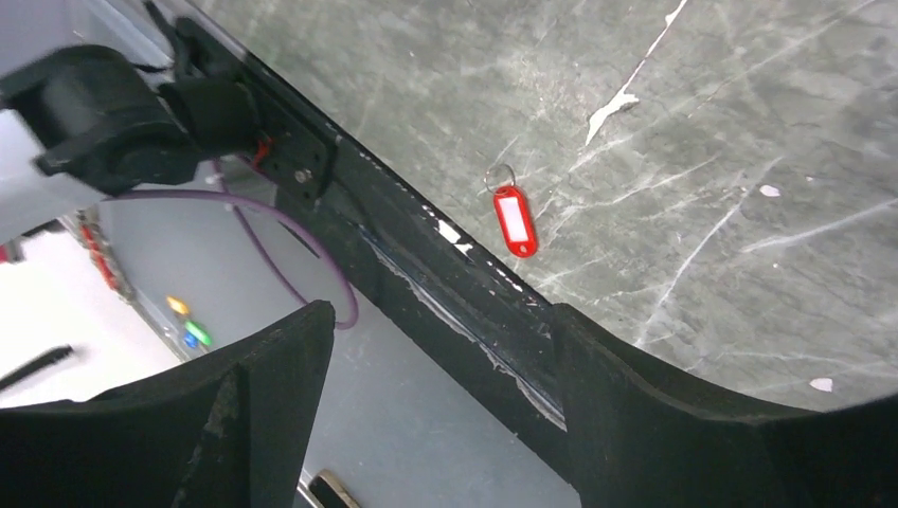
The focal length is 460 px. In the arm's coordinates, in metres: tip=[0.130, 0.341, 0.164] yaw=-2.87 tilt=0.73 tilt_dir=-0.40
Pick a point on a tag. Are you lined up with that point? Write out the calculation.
Tag: at (509, 201)
Going straight down, the gripper lands at: (600, 192)
Offset right in the picture ≈ -0.054 m
Offset up in the picture ≈ -0.015 m
Picture right, in the arm's axes = (cos(yaw), sin(yaw)) = (cos(-2.87), sin(-2.87)) = (-0.963, -0.268)
Picture up, in the arm's axes = (-sin(yaw), cos(yaw)) = (0.268, -0.963)
Move = offset right × picture right + offset up × picture up = -0.054 × (-0.963, -0.268) + (-0.015) × (0.268, -0.963) = (0.048, 0.029) m
Target = tip + move = (0.130, 0.341) + (0.048, 0.029) = (0.178, 0.370) m
Length of the move = √(0.048² + 0.029²) = 0.056 m
Lined up (within 0.02 m)? 0.056 ≥ 0.02, so no
